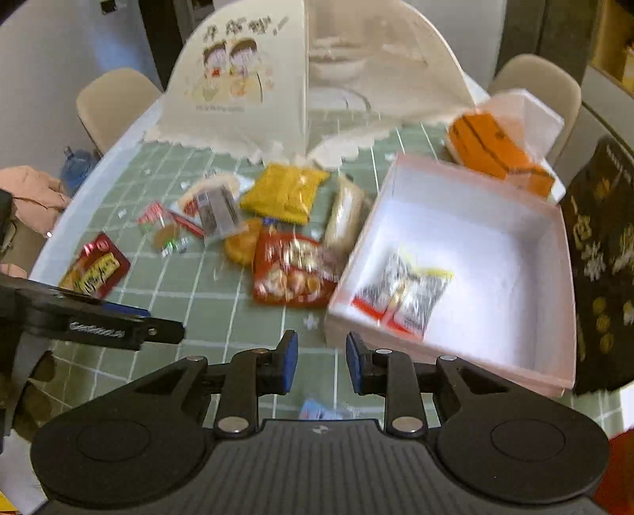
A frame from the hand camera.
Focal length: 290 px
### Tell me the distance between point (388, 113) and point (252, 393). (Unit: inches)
approximately 20.2 inches

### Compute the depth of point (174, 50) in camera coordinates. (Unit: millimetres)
approximately 2428 millimetres

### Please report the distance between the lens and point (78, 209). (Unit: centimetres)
approximately 38.5 centimetres

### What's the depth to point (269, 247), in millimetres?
approximately 274 millimetres

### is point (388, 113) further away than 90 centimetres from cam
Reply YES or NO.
NO

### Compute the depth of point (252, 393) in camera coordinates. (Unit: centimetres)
approximately 6.8 centimetres

